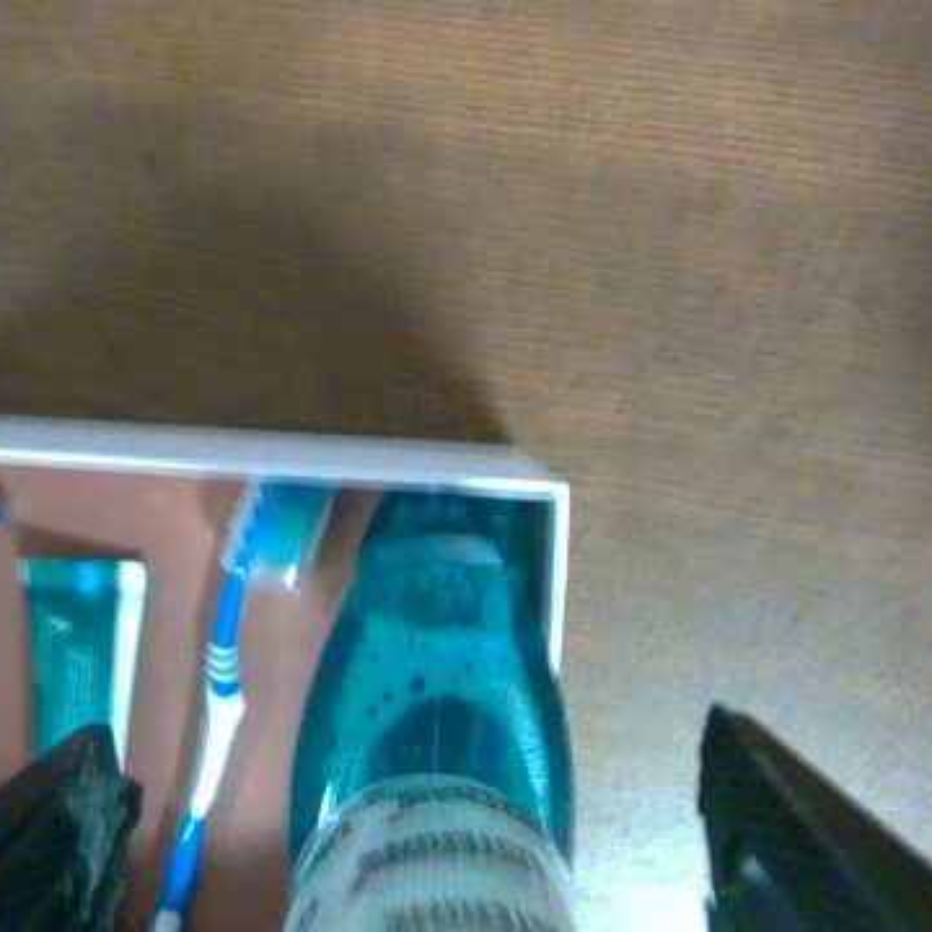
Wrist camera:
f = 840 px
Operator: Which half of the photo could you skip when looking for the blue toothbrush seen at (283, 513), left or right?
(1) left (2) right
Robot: (2)
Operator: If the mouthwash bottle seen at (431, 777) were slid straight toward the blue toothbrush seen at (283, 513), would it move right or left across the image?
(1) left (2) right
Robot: (1)
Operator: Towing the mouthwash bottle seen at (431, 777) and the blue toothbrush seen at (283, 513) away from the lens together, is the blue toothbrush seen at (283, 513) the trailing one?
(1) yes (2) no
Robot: (2)
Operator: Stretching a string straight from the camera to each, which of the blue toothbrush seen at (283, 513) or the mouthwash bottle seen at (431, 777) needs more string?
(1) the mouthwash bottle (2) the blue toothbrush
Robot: (2)
